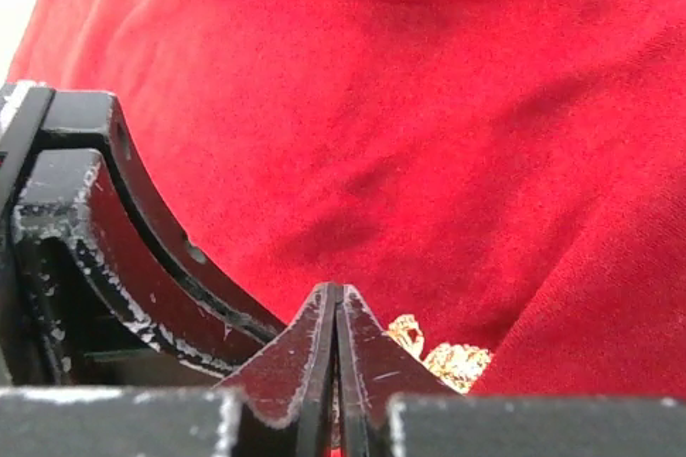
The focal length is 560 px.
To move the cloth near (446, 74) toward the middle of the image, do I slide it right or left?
Left

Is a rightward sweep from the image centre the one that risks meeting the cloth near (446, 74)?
Yes

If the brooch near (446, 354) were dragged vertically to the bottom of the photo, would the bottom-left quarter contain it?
No

